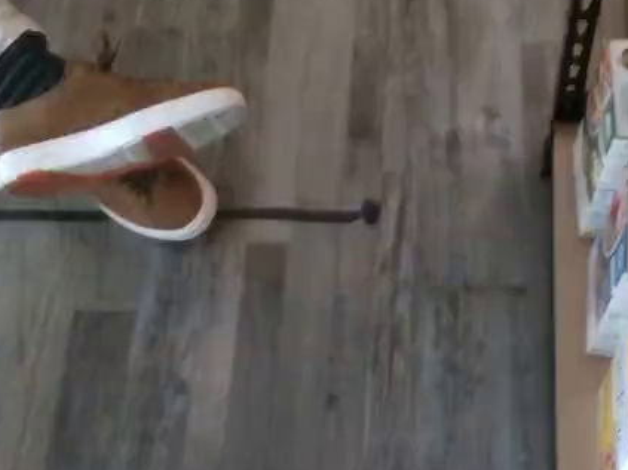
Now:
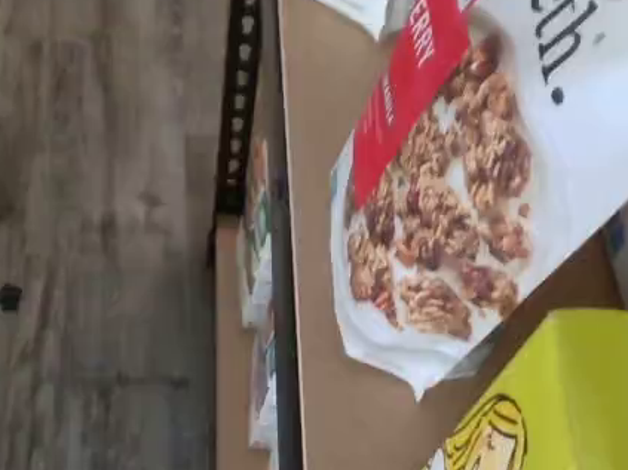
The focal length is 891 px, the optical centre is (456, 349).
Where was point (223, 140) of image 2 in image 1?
[567, 45]
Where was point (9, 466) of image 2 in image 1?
[375, 363]
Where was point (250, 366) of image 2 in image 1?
[587, 275]
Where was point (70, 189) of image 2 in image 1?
[419, 107]
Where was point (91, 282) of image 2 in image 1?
[438, 196]
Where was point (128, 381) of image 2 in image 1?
[473, 289]
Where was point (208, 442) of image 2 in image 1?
[545, 348]
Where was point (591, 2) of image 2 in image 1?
out of view
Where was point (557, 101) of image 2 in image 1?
out of view
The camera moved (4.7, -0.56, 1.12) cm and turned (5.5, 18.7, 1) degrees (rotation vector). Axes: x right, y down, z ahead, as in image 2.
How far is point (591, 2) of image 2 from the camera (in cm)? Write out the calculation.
Match in image 1: out of view, so can't triangulate
Depth by eye ≈ 23.9 cm
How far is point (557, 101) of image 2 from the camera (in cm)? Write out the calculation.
Match in image 1: out of view, so can't triangulate
Depth by eye ≈ 24.3 cm
